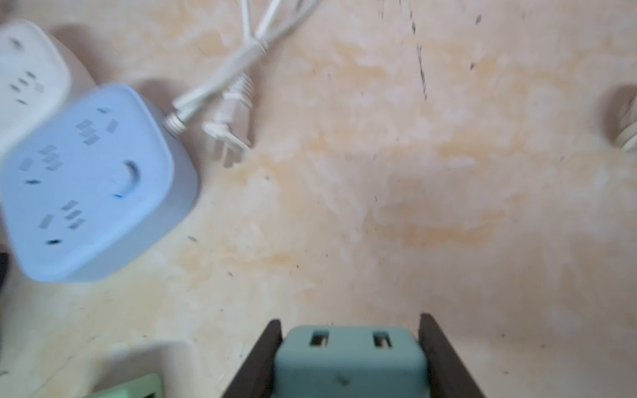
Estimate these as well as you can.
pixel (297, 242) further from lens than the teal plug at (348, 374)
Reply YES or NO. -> YES
